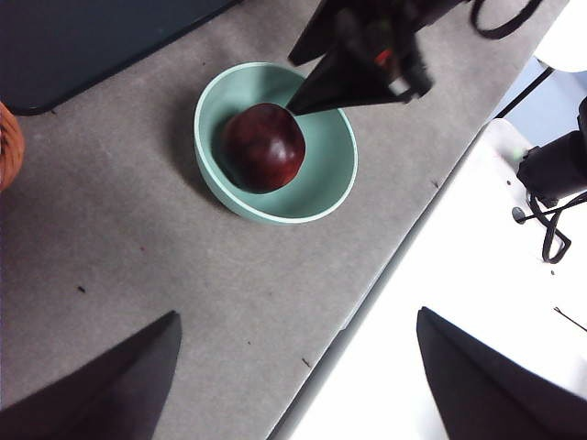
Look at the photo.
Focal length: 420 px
### Left or right of the claw is the flat dark board seen at [74, 47]?
left

### Left or right of the claw is the wicker basket seen at [5, 148]?
left

### Left or right of the claw is the teal bowl seen at [326, 175]?
right

### Left or right of the claw is the plum seen at [263, 148]?
left

### quick one: wrist camera frame, up or down for the fingers to point at the wicker basket seen at [5, 148]
up

### Along the tool's pointing axis, how far past the tip is the teal bowl seen at [326, 175]? In cm, please.
21.4

